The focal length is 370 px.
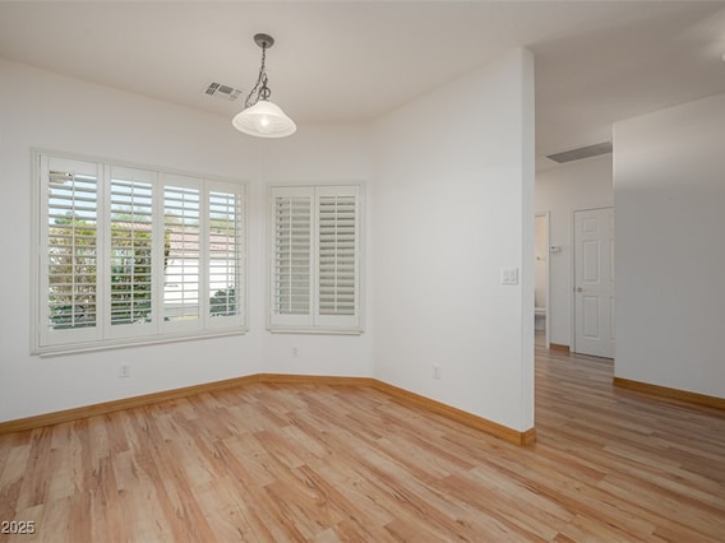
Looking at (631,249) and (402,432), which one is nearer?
(402,432)

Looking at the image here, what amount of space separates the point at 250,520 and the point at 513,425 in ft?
6.38

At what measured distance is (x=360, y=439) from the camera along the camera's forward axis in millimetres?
2905

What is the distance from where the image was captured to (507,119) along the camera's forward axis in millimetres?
2906

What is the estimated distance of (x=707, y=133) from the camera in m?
3.63

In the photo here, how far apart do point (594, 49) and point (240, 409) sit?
13.9 ft

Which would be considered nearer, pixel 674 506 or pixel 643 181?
pixel 674 506

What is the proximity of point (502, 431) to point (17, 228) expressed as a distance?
13.8 feet

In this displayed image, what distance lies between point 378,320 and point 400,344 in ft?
1.37

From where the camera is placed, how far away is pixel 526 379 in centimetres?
284

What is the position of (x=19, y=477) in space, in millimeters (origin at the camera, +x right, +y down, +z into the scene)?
(-2166, 1306, 2428)

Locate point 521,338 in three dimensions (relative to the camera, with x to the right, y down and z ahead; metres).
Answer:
(1.21, 0.51, 2.82)

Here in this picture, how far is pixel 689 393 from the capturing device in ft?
12.0

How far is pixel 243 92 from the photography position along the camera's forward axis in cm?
359

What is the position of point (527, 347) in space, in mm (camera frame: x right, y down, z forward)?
(1276, 585, 2853)

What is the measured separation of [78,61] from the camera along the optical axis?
3.10 metres

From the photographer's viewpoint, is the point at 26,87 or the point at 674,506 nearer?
the point at 674,506

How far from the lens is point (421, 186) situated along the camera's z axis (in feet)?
12.1

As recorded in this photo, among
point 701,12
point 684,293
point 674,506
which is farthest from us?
point 684,293

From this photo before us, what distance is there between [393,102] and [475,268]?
76.1 inches

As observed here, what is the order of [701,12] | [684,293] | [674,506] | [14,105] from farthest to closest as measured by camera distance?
[684,293] → [14,105] → [701,12] → [674,506]

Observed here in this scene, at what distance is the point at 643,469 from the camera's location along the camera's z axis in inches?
95.5

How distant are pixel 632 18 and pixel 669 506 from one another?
3.08 m
